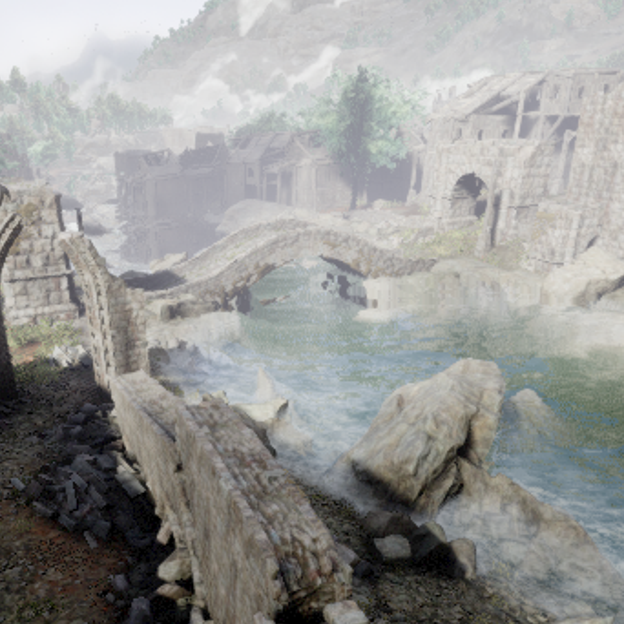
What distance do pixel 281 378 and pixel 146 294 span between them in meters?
9.56

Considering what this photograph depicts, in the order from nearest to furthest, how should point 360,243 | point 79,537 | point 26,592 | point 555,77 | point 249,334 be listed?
1. point 26,592
2. point 79,537
3. point 249,334
4. point 360,243
5. point 555,77

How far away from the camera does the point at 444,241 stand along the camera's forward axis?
44.3 metres

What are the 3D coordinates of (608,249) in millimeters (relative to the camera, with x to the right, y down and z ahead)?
(16280, -3190, 36680)

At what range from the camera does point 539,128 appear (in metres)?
53.0

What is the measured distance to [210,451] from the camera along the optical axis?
7.56 meters

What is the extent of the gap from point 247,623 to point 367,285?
31.7 meters

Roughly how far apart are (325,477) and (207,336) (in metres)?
14.5

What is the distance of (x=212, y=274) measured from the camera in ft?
107

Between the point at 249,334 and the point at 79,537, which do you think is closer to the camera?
the point at 79,537

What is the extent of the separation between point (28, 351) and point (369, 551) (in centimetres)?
1659

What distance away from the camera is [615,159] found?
3594cm

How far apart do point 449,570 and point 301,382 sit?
14.9 meters

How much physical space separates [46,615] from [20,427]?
8.34 metres

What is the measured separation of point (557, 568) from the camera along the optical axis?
13016mm

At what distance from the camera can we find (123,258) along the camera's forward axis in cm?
5800

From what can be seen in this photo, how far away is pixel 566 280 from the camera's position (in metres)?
32.6

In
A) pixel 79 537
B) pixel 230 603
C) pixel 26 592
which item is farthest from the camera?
pixel 79 537

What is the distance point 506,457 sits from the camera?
2000 centimetres

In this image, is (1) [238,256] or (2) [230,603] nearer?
(2) [230,603]

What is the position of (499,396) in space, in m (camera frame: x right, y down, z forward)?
(5.00, 2.43, 16.83)

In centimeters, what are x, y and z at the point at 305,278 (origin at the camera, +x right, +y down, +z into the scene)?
(-73, -228, 4437)

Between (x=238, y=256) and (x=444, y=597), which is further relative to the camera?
(x=238, y=256)
